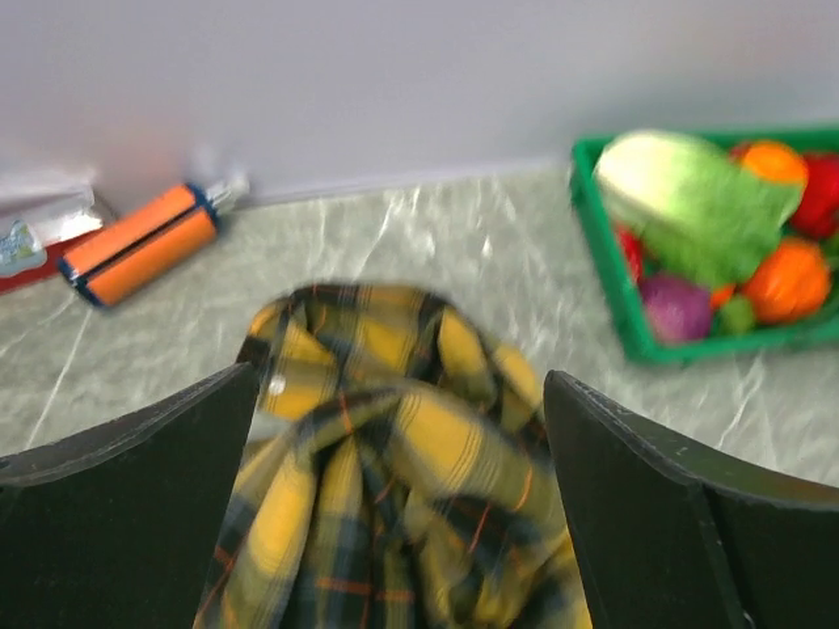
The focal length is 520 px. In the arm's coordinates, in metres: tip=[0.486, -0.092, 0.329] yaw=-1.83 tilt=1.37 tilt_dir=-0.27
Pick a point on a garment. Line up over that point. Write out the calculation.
Garment: pixel (403, 507)
Where the gripper would land: (379, 495)
Error right in the picture: about 0.015 m
Error up in the picture: about -0.007 m
Picture right, in the arm's axes = (cos(yaw), sin(yaw)) = (cos(-1.83), sin(-1.83)) = (-0.256, -0.967)
Picture up, in the arm's axes = (-sin(yaw), cos(yaw)) = (0.967, -0.256)
Move = error right * picture right + error up * picture up = 0.015 * (-0.256, -0.967) + (-0.007) * (0.967, -0.256) = (-0.011, -0.013) m
New position = tip + move = (0.486, -0.092) + (-0.011, -0.013) = (0.475, -0.105) m
Distance to move = sqrt((-0.011)^2 + (-0.013)^2) = 0.017 m
Lined up to begin with (within 0.02 m)? 0.017 < 0.02, so yes
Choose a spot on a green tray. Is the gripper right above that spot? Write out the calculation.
Green tray: pixel (643, 347)
Where the gripper would land: (379, 495)
Error right in the picture: about 0.220 m
Error up in the picture: about 0.131 m
Picture right, in the arm's axes = (cos(yaw), sin(yaw)) = (cos(-1.83), sin(-1.83)) = (-0.256, -0.967)
Picture up, in the arm's axes = (-sin(yaw), cos(yaw)) = (0.967, -0.256)
Move = error right * picture right + error up * picture up = 0.220 * (-0.256, -0.967) + 0.131 * (0.967, -0.256) = (0.070, -0.246) m
New position = tip + move = (0.486, -0.092) + (0.070, -0.246) = (0.556, -0.338) m
Distance to move = sqrt(0.070^2 + (-0.246)^2) = 0.256 m
Lined up (within 0.02 m)? 0.256 >= 0.02, so no
